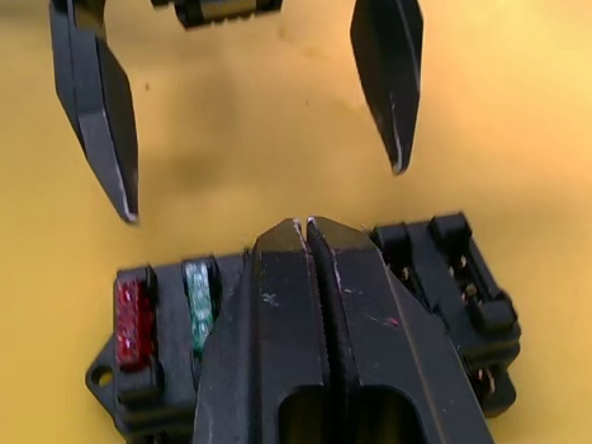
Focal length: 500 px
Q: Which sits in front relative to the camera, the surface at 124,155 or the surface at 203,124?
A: The surface at 124,155
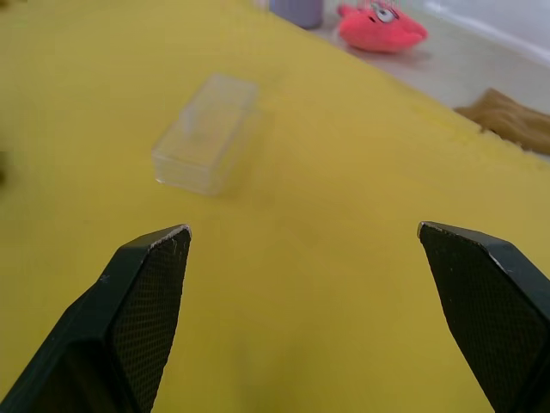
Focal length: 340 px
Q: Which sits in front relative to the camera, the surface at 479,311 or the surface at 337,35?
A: The surface at 479,311
